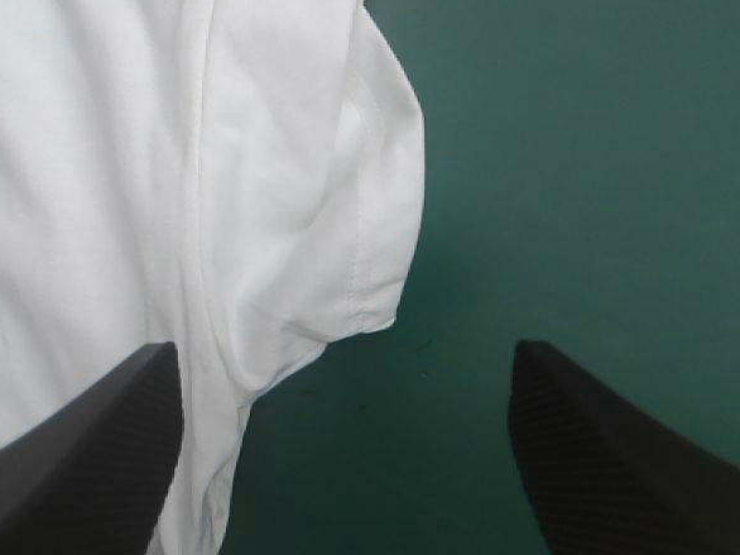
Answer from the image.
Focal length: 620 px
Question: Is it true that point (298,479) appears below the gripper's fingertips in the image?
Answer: yes

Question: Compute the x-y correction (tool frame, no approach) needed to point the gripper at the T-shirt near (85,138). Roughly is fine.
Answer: left by 88 mm, up by 24 mm

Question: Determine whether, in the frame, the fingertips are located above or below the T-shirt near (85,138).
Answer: below

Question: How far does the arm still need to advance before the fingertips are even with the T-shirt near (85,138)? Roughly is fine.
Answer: around 110 mm

